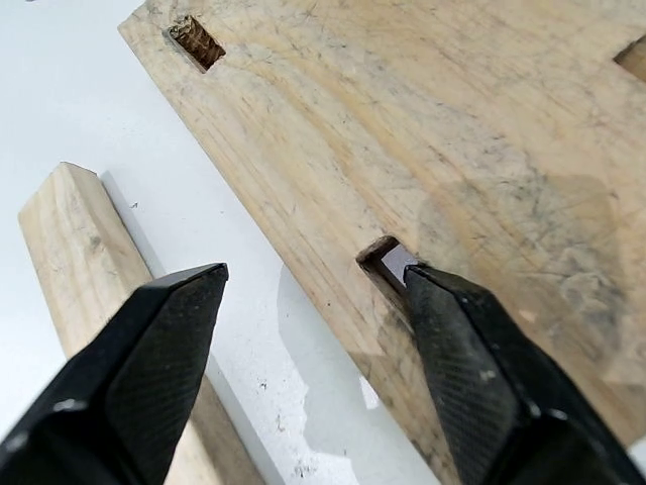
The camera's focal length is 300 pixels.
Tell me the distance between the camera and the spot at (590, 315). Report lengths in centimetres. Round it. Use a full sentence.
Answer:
The range from the camera to the spot at (590, 315) is 8 cm.
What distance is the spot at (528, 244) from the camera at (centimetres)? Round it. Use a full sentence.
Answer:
The spot at (528, 244) has a depth from the camera of 9 cm.
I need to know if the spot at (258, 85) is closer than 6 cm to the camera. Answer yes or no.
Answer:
no
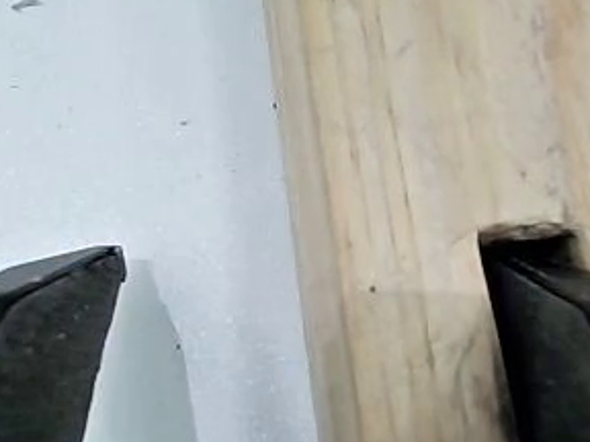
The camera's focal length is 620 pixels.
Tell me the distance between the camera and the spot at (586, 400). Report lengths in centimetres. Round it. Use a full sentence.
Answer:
The range from the camera to the spot at (586, 400) is 6 cm.
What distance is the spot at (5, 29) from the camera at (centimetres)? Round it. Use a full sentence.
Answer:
The spot at (5, 29) has a depth from the camera of 14 cm.
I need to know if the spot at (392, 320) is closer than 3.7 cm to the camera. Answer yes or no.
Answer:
no
